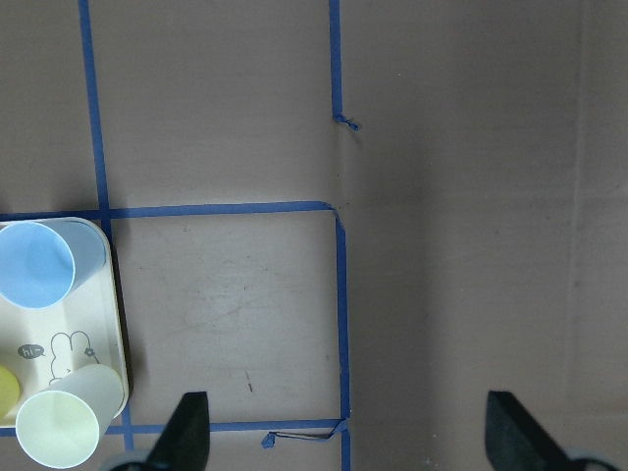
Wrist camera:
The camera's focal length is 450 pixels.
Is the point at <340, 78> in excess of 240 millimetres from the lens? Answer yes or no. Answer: yes
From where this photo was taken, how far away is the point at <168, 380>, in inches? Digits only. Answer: 19.5
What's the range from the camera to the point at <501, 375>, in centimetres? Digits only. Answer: 49.1
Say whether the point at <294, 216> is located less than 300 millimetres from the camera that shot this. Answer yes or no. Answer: no
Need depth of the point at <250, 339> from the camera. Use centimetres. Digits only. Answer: 48.6
